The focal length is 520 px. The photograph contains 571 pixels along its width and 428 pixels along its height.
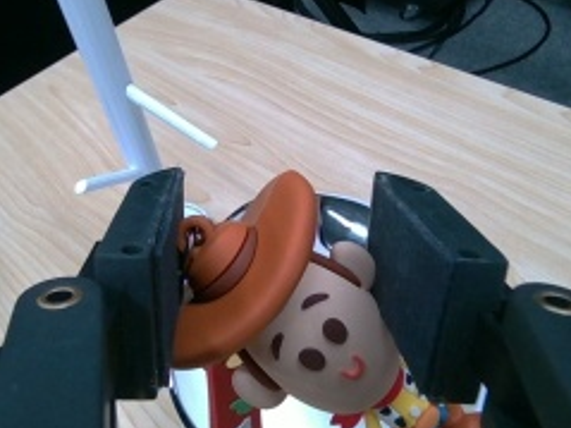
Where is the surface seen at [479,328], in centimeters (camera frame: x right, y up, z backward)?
(2.7, -1.6, -7.8)

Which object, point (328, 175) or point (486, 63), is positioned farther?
point (486, 63)

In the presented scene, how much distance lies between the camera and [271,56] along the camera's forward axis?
1.644ft

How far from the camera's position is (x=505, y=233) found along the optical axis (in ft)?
1.13

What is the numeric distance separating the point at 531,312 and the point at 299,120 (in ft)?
1.24

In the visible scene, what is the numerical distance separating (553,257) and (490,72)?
4.014ft

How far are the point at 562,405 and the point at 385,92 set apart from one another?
412 mm

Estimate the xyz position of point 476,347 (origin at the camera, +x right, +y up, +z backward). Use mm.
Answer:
(27, -19, -78)

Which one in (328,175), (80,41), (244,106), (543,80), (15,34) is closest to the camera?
(80,41)

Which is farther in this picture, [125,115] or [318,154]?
[318,154]

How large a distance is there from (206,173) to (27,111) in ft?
0.73

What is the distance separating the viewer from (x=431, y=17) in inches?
61.25

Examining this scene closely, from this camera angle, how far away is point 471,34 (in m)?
1.54

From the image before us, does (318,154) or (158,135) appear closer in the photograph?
(318,154)

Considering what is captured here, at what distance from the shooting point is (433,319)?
0.08m

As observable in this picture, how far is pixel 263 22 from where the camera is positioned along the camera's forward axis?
54.4 cm

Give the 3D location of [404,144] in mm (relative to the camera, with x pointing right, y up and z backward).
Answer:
(90, 53, -405)

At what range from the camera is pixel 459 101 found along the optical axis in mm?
429

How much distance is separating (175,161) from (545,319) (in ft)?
1.24

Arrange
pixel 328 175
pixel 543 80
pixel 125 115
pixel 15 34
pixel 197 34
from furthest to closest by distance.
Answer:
pixel 543 80 > pixel 15 34 > pixel 197 34 > pixel 328 175 > pixel 125 115

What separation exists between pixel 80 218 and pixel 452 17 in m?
1.45

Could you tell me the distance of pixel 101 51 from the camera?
23.2 cm

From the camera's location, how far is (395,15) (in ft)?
5.22
